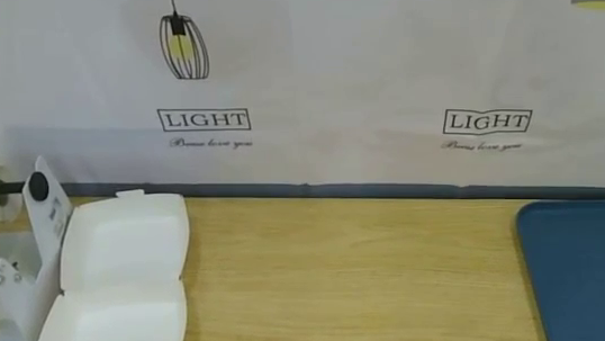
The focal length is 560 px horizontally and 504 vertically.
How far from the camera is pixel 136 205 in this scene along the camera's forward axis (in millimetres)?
624

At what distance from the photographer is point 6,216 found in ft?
1.905

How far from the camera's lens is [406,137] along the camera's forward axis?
602 millimetres

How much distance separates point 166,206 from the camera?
623 mm

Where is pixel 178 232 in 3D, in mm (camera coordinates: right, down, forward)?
(-127, 72, 594)

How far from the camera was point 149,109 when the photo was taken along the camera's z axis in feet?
1.947

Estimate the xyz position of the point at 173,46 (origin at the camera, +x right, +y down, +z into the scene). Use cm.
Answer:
(-11.6, -12.4, 53.8)

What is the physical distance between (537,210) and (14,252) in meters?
0.579

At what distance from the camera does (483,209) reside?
63.1 cm

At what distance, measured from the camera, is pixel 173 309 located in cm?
52.6

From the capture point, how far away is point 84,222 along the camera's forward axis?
614mm

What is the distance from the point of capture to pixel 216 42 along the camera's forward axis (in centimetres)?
53.3

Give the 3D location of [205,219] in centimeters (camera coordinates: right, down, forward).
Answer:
(-11.1, 6.4, 66.2)
